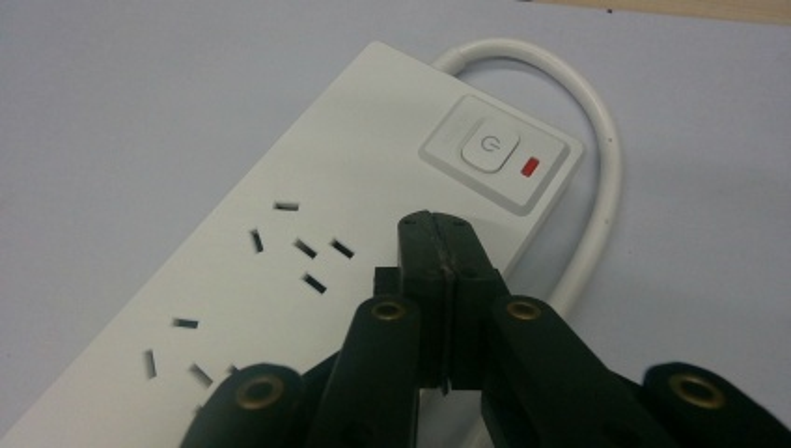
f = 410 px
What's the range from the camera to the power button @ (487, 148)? 122 millimetres.
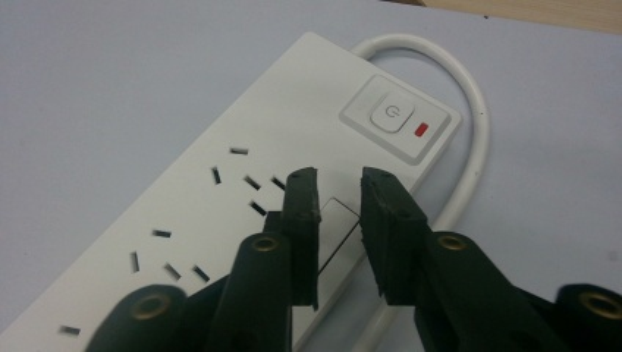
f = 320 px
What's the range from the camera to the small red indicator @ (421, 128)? 126 millimetres.
